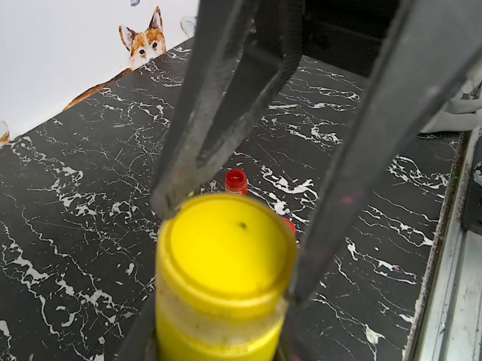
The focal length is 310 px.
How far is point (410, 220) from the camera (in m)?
0.406
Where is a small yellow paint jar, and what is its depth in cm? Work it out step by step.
Location: (227, 244)
Endpoints: (156, 288), (285, 311)
Apparent size = √((285 − 156)² + (311 − 288)²) = 131 px
True size ≈ 2.7 cm
Distance from the camera = focal length × true size ÷ apparent size = 310 × 2.7 ÷ 131 = 6.4 cm
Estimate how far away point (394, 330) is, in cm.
31.4
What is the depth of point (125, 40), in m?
0.789
